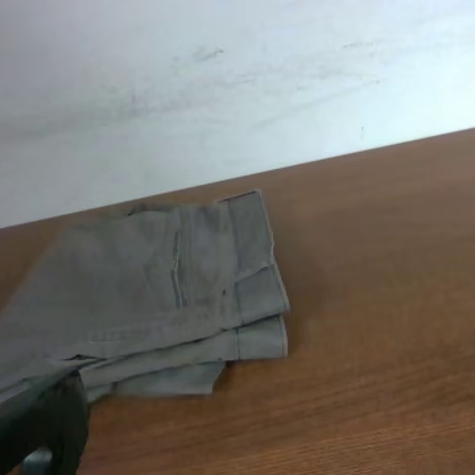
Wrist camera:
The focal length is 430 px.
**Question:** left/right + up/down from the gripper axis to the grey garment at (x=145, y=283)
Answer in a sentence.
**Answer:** Shift 14.0 centimetres left and 13.7 centimetres down.

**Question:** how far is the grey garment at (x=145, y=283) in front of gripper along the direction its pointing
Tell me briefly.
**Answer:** About 26.3 centimetres, forward only.

